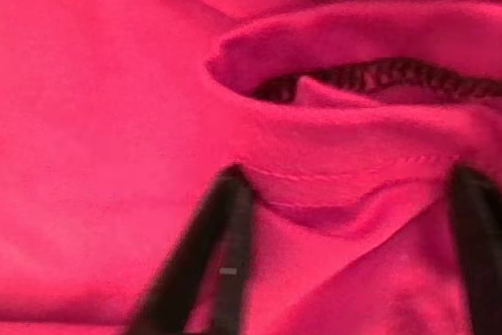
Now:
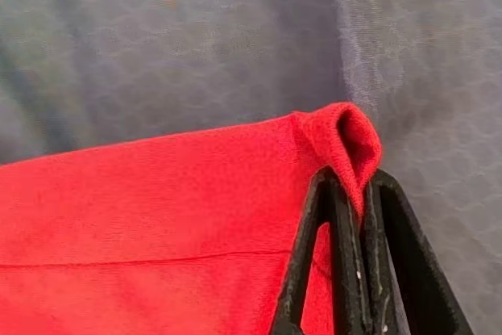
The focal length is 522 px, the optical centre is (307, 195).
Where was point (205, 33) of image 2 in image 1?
out of view
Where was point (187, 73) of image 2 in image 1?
out of view
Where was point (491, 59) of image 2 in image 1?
out of view
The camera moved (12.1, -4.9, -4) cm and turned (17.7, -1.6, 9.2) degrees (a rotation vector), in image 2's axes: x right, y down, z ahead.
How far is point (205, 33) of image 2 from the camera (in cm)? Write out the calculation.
Match in image 1: out of view, so can't triangulate
Depth by eye ≈ 15.4 cm
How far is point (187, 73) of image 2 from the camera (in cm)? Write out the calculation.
Match in image 1: out of view, so can't triangulate
Depth by eye ≈ 15.6 cm
